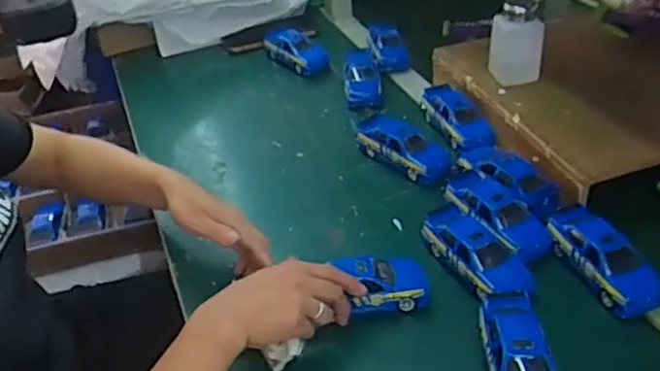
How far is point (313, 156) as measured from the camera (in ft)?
2.83

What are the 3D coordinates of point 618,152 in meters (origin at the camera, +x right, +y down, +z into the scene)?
(0.330, -0.037, 0.728)

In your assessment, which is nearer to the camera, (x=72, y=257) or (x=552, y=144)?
(x=552, y=144)

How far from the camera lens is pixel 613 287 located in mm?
610

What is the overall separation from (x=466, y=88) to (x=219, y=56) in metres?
0.49

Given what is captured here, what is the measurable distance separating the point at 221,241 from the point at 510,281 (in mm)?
289

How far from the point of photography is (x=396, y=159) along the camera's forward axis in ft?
2.66

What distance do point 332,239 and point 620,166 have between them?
0.33m

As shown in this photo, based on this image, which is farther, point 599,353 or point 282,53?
point 282,53

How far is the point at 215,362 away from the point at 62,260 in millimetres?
556

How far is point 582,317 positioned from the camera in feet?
2.31

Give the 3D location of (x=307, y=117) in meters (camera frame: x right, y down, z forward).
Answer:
(-0.034, -0.103, 0.954)

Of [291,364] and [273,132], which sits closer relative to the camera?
[291,364]

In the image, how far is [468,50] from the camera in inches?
37.01

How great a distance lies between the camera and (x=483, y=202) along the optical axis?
0.70m

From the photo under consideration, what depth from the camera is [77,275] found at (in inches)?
38.64

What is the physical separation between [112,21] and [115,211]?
0.33 m

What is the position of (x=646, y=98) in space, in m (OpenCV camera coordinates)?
(0.401, -0.110, 0.805)

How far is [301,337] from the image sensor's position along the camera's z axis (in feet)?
1.81

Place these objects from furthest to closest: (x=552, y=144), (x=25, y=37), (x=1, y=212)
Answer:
(x=552, y=144) → (x=1, y=212) → (x=25, y=37)

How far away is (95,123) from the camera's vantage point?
52.69 inches

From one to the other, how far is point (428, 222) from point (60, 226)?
0.67m

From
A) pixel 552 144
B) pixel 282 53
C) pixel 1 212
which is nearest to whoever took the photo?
pixel 1 212
